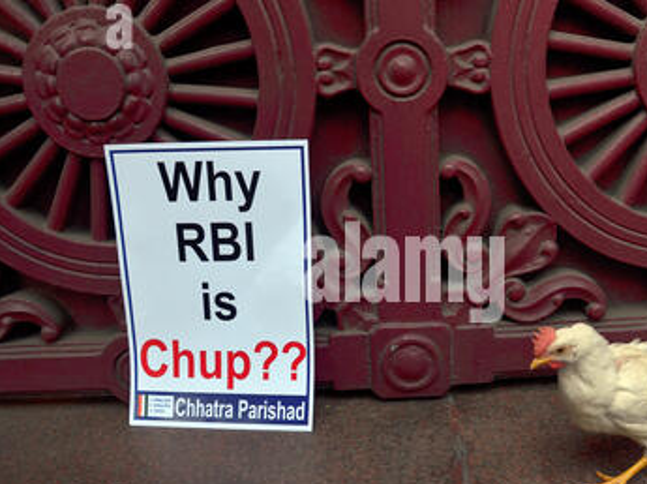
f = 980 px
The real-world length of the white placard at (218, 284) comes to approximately 0.57m.
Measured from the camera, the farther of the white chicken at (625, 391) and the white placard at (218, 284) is the white placard.
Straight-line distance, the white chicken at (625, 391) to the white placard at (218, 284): 0.83m.
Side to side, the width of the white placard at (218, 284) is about 0.37m.
